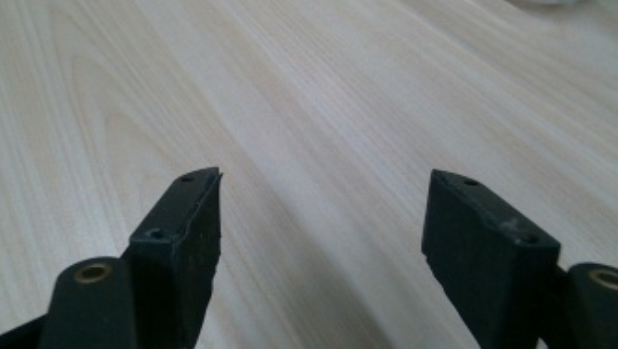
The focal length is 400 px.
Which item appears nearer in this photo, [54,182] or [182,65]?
[54,182]

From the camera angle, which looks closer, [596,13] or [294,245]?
[294,245]

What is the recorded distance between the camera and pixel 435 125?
5.98 inches

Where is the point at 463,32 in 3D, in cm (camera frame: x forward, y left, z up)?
(16.9, -6.3, 5.9)

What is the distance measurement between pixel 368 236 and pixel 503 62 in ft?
0.293

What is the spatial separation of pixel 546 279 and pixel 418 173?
7.7 cm

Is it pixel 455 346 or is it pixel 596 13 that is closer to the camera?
pixel 455 346

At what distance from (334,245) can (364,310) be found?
2.2 centimetres

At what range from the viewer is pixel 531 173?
0.462 ft

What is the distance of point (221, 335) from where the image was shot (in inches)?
4.96

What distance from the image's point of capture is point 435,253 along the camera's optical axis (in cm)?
9.6

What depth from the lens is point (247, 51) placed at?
17.6 cm

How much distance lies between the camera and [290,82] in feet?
0.544

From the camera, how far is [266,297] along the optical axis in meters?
0.130

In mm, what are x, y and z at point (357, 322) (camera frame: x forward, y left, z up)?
(125, -14, -45)

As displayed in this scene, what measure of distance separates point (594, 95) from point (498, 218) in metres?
0.108

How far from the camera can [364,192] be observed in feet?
0.469

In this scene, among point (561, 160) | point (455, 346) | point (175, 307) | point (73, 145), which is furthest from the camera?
point (73, 145)

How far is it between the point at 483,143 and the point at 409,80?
3.7 cm

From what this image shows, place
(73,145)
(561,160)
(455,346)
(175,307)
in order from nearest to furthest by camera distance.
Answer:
(175,307), (455,346), (561,160), (73,145)

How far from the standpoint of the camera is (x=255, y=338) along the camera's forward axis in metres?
0.125

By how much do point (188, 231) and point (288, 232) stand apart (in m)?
0.069

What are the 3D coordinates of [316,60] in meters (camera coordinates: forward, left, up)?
(0.170, -0.003, 0.048)
